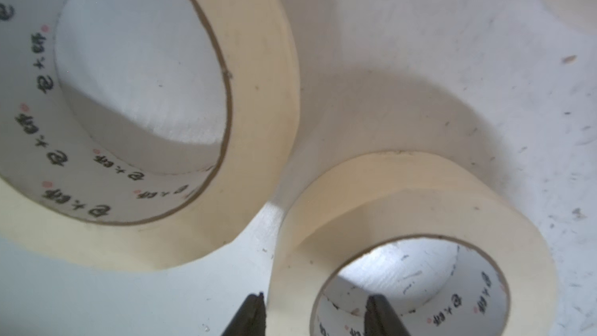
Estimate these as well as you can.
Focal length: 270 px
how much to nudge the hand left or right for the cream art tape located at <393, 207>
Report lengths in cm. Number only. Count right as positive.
+2.5
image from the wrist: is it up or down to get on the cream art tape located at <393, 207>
up
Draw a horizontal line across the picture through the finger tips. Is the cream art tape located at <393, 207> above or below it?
above
